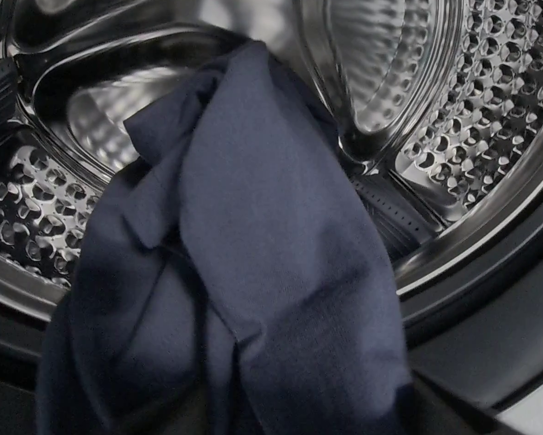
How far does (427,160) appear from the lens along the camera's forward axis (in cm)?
25.7

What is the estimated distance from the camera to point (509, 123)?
6.53 inches

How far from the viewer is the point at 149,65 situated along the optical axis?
0.659 feet

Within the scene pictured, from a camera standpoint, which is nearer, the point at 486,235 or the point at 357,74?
the point at 486,235

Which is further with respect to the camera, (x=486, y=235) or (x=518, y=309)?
(x=486, y=235)

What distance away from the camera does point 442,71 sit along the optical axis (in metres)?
0.232

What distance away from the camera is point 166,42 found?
0.186 m

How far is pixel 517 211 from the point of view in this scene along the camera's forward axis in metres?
0.087

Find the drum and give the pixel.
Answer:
[509, 30]

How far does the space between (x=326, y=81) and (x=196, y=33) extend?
0.137m

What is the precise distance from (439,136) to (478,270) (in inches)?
8.90

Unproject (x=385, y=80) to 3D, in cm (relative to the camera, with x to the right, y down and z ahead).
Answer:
(14.0, -18.0, 26.4)

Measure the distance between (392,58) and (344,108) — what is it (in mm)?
96

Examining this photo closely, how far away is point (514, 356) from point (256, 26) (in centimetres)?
29.2

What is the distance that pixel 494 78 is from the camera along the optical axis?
0.175 m

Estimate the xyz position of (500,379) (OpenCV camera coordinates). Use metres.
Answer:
(0.097, 0.068, 0.058)

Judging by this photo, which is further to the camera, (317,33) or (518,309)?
(317,33)

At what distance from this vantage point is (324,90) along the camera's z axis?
244 mm
